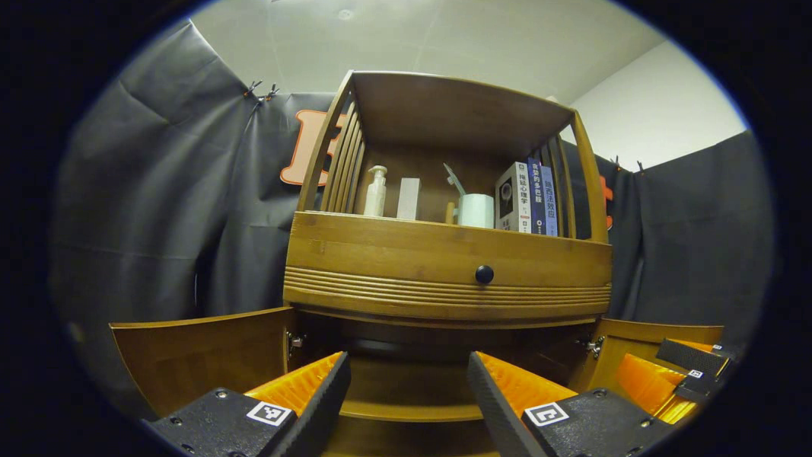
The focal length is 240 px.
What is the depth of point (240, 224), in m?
0.641
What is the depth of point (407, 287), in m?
0.315
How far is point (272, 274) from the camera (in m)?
0.708
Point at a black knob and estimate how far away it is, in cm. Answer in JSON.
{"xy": [484, 272], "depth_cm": 31.2}
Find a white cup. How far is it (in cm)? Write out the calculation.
Pixel: (474, 212)
Opposite edges: (453, 210), (493, 210)
Apparent span = 493 - 453 = 40 px
True span ≈ 8.8 cm
Depth = focal length · true span / apparent span = 240 · 8.8 / 40 = 52.8 cm
